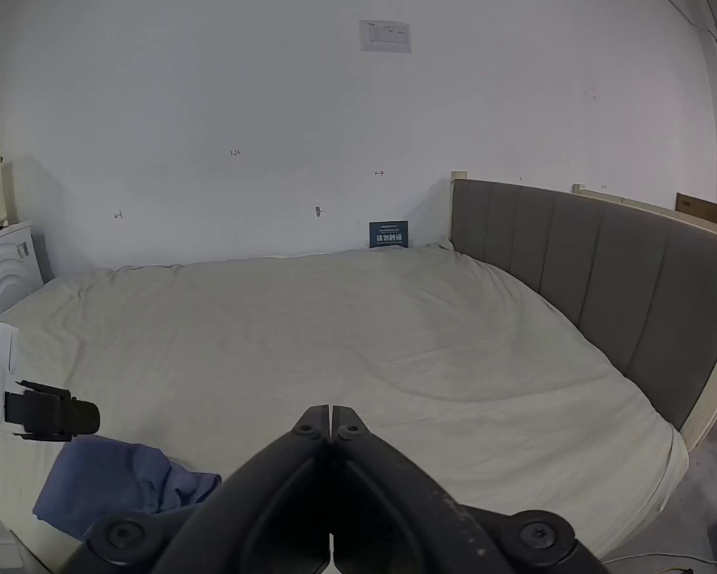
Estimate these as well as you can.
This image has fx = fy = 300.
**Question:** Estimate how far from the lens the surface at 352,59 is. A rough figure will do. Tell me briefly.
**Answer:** The camera depth at the surface at 352,59 is 103 centimeters.

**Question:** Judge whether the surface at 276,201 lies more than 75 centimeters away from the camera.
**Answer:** Yes

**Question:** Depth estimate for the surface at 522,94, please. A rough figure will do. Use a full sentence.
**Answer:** The surface at 522,94 appears at a camera distance of 117 centimeters.

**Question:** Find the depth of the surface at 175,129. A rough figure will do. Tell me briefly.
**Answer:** The depth of the surface at 175,129 is 102 centimeters.

